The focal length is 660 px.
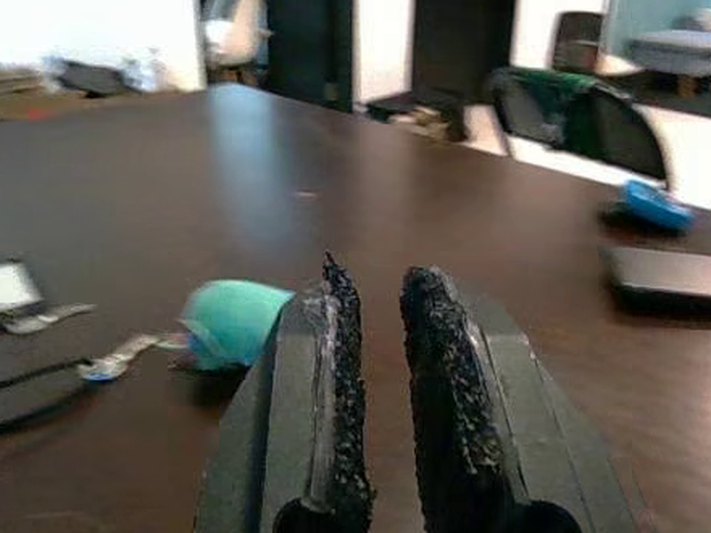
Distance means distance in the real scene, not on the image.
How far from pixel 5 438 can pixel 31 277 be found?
7.58 inches

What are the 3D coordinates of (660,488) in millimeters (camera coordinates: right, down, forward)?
(139, 101, 317)

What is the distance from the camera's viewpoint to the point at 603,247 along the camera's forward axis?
0.55m

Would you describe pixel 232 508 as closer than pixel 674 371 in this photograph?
Yes

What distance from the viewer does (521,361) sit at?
0.09 meters

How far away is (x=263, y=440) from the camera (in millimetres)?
73

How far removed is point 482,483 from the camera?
7.1 centimetres

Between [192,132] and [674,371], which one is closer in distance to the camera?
[674,371]

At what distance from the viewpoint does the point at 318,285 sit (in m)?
0.10

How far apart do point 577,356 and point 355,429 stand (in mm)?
365

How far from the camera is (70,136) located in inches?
34.67

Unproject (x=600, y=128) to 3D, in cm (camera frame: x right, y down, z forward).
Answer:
(40.0, -22.8, 108.6)

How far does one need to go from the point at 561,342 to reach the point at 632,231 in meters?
0.21

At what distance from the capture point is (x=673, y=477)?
0.32 meters

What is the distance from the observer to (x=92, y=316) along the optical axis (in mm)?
448

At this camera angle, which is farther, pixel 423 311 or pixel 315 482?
pixel 423 311

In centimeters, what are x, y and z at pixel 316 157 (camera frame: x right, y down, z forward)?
(-4.9, -13.6, 80.8)

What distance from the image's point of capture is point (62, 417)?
355mm

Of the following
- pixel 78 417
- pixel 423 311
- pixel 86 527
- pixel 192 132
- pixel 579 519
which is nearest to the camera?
pixel 579 519

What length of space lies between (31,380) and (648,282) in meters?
0.40

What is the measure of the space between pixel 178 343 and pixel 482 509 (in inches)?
14.54

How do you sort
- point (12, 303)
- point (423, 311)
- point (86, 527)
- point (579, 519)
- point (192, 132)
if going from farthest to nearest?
point (192, 132)
point (12, 303)
point (86, 527)
point (423, 311)
point (579, 519)
